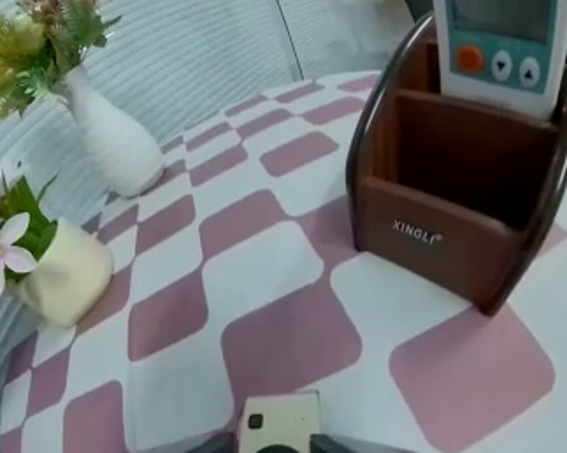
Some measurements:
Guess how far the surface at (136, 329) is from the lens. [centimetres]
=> Close to 20cm.
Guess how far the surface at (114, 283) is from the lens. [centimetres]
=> Close to 26cm.
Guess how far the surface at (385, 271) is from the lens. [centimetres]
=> Close to 17cm.
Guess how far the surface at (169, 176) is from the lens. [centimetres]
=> Close to 41cm.
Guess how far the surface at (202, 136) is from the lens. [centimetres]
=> Close to 49cm.
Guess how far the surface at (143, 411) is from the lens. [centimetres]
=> Close to 14cm.
